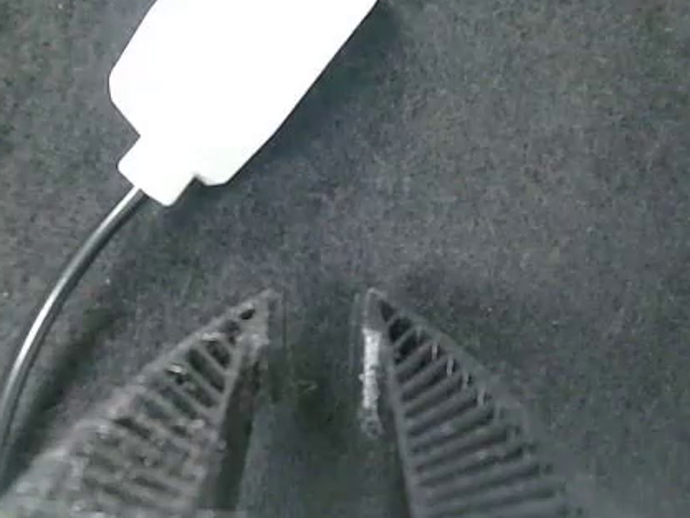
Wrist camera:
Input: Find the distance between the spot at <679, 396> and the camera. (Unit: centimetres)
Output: Around 14 centimetres.
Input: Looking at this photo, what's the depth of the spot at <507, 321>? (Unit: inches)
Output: The depth is 5 inches.
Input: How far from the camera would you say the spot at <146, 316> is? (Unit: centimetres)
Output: 13 centimetres from the camera.
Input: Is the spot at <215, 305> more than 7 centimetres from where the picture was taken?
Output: yep
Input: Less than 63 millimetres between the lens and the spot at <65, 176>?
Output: nope
